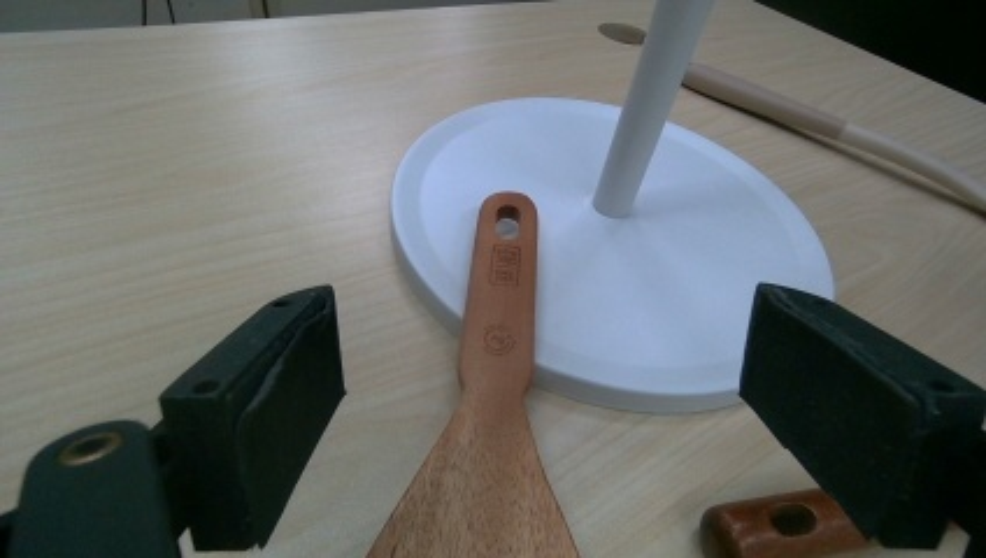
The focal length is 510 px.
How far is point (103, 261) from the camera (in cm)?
19.5
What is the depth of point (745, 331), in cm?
19.9
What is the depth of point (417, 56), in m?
0.358
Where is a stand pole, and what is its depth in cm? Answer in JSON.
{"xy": [645, 98], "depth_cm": 19.8}
